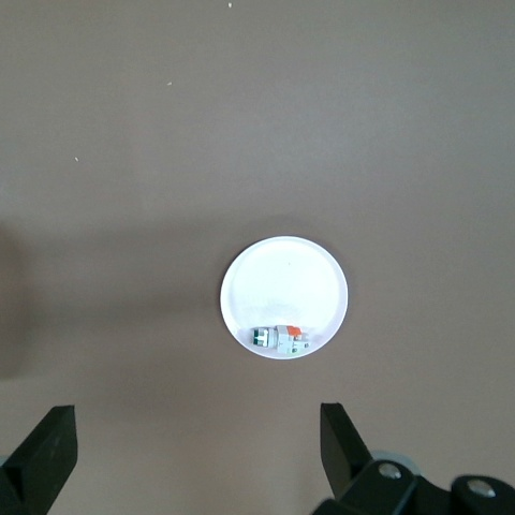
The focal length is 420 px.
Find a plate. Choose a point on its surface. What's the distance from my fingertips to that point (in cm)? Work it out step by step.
Where the fingertips would meet: pixel (198, 410), depth ≈ 16.4 cm
Plate: pixel (285, 281), depth ≈ 61.1 cm
Ahead = object depth - fingertip depth = 61.1 - 16.4 = 44.7 cm
Right of the fingertips ≈ 10.0 cm
Down from the fingertips ≈ -2.7 cm
Distance = √(ahead² + right² + down²) = √(44.7² + 10.0² + (-2.7)²) = 45.9 cm
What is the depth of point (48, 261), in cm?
61.5
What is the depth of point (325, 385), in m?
0.644
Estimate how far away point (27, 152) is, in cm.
58.6
